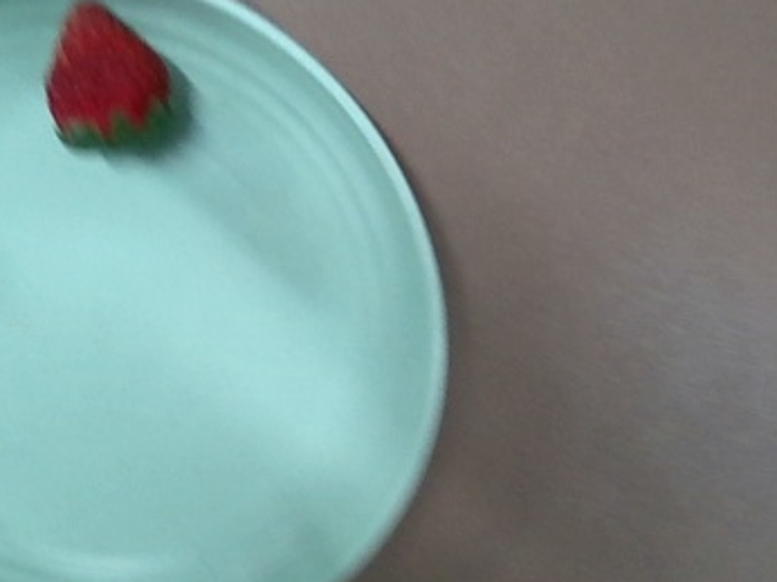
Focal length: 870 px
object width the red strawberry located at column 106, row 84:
28 mm
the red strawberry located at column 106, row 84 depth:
210 mm
